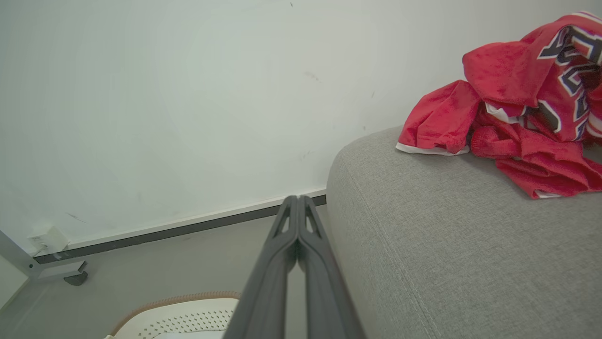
Find the depth of pixel (267, 204). Measure in mm. Use a full sentence.
=> The camera's distance to pixel (267, 204) comes out to 803 millimeters.
Which object, pixel (428, 308) or pixel (248, 235), has more distance to the camera? Use a full sentence.
=> Between pixel (428, 308) and pixel (248, 235), the object deeper in the scene is pixel (248, 235).
what's the real distance the clothing located at (517, 108) to pixel (248, 235)
Measure in mm. Use a full sentence.
=> The segment joining the clothing located at (517, 108) and pixel (248, 235) has a length of 734 millimeters.
